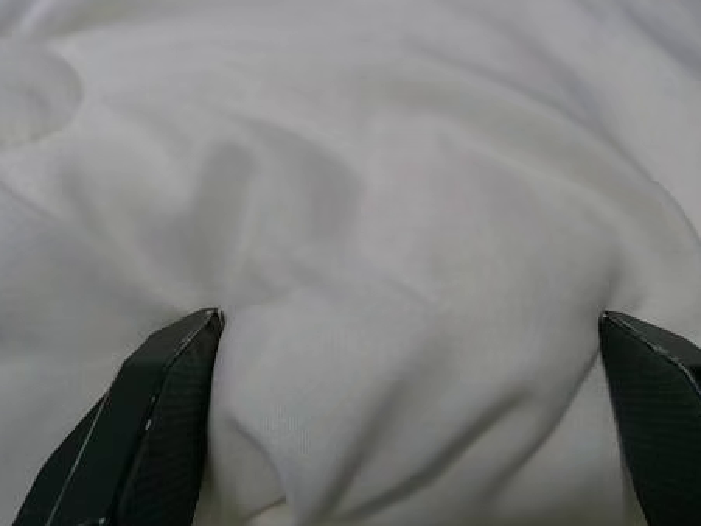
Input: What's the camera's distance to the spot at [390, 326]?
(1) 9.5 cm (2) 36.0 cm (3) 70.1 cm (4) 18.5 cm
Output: (1) 9.5 cm
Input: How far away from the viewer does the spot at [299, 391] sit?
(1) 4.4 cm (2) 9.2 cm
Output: (2) 9.2 cm
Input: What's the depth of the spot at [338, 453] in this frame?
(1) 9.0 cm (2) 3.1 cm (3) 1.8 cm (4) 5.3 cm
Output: (1) 9.0 cm
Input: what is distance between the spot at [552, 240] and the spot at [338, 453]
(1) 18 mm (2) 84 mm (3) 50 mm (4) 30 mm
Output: (3) 50 mm
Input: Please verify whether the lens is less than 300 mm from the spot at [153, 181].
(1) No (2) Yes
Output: (2) Yes
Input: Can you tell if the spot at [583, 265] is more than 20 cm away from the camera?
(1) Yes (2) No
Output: (2) No
